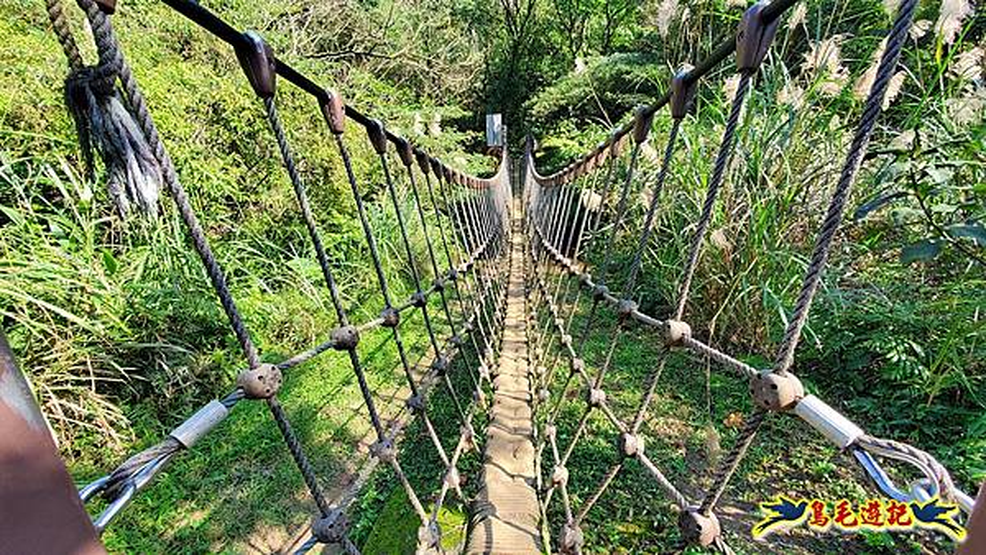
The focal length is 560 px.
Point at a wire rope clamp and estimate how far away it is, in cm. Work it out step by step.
Pixel: (258, 64)
Edge pixels: (247, 32), (270, 97)
Size in pixels = √((270 - 247)² + (97 - 32)²) = 69 px
Physical size ≈ 12.0 cm
Depth = focal length · physical size / size in pixels = 560 · 12.0 / 69 = 97.4 cm
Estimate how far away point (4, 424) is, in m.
0.416
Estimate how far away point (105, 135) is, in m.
1.237
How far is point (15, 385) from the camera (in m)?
0.421
